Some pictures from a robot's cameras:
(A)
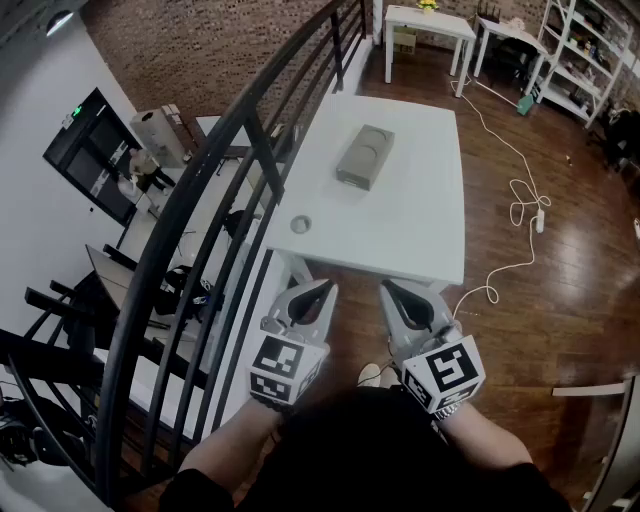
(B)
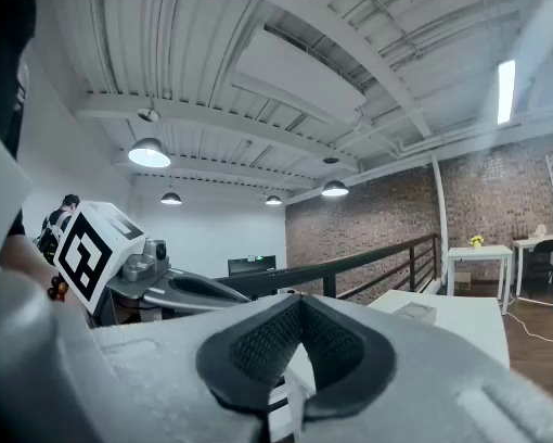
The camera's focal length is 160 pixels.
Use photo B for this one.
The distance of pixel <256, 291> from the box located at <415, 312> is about 0.6 metres.
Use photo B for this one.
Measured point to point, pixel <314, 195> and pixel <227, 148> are 3.0 metres apart.
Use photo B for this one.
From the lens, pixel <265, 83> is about 1.4 metres away.
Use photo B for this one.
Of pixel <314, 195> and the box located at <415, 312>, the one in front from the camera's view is the box located at <415, 312>.
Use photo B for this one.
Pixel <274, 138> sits 2.5 metres from the camera.
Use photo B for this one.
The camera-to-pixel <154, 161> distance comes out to 1.7 metres.
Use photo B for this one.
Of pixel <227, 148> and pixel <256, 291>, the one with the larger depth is pixel <227, 148>.
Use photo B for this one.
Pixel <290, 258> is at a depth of 6.1 metres.
